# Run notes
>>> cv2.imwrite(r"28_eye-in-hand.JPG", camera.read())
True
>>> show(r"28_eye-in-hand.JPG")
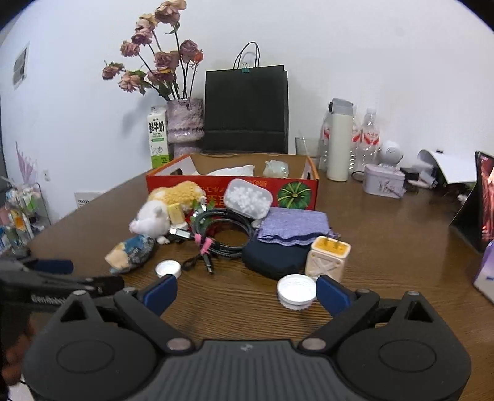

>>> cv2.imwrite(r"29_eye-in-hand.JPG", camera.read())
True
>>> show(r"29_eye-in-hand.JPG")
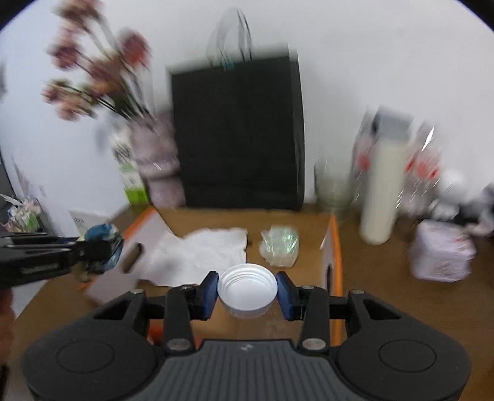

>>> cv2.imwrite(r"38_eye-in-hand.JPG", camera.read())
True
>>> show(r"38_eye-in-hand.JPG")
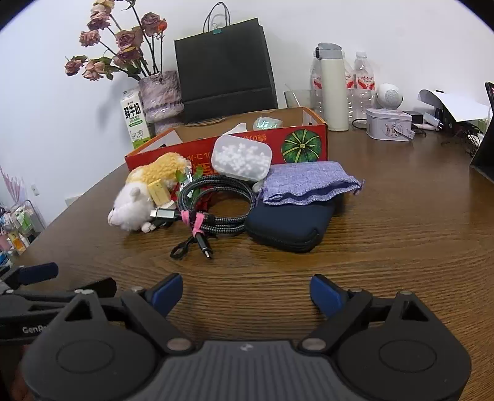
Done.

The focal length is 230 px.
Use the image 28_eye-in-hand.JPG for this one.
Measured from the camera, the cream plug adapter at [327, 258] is 21.5 centimetres away.
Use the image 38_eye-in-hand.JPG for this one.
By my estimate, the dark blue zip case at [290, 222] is 18.6 centimetres from the camera.
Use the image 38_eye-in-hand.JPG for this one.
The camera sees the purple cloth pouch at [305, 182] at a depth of 21.0 centimetres.
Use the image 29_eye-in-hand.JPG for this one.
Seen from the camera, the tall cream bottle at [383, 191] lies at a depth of 31.7 centimetres.
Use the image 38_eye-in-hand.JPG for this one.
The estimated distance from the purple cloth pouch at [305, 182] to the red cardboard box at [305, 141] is 11.8 centimetres.
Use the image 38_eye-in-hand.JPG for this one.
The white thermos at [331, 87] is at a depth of 44.9 centimetres.
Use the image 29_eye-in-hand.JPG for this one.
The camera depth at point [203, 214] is 40.0 centimetres.
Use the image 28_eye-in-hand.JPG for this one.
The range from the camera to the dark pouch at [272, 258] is 25.1 centimetres.
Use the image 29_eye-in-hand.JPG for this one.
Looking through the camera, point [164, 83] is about 45.8 centimetres away.
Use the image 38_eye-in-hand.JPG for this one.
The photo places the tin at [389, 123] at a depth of 39.4 centimetres.
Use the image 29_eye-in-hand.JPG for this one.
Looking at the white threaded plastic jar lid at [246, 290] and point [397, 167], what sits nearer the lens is the white threaded plastic jar lid at [246, 290].
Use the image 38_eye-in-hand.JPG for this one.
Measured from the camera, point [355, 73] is 48.8 centimetres away.
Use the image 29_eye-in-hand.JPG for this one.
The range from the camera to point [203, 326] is 26.8 centimetres.
